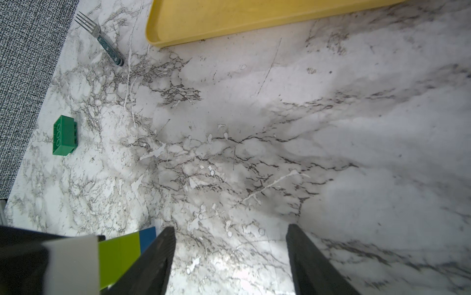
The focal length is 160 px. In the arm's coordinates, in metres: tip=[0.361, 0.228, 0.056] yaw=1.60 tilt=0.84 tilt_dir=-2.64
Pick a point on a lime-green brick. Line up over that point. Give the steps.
Lime-green brick: at (118, 250)
Where the gripper would land: (256, 223)
Offset right in the picture ≈ -0.114 m
Offset up in the picture ≈ -0.025 m
Picture right, in the arm's axes = (cos(yaw), sin(yaw)) = (cos(1.60), sin(1.60)) = (-0.029, 1.000)
Picture up, in the arm's axes = (-sin(yaw), cos(yaw)) = (-1.000, -0.029)
Move = offset right * picture right + offset up * picture up = -0.114 * (-0.029, 1.000) + (-0.025) * (-1.000, -0.029) = (0.028, -0.113) m
Goal = tip + move = (0.361, 0.228) + (0.028, -0.113) = (0.389, 0.115) m
Length of the move = sqrt(0.028^2 + (-0.113)^2) = 0.116 m
Lined up before the move (within 0.02 m)? 0.116 >= 0.02, so no
